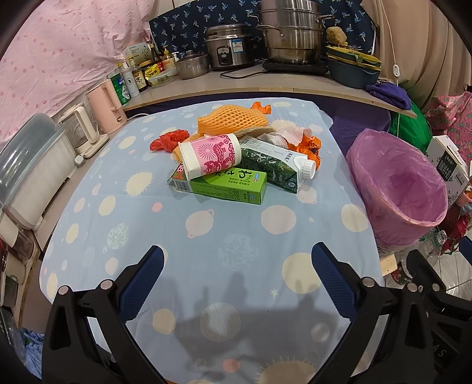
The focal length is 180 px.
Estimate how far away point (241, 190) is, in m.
0.25
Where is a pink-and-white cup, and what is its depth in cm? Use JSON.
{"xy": [203, 156], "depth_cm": 23.9}
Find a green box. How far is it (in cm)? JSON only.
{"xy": [236, 184], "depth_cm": 25.5}
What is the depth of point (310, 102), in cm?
49.3
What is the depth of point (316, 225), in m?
0.23
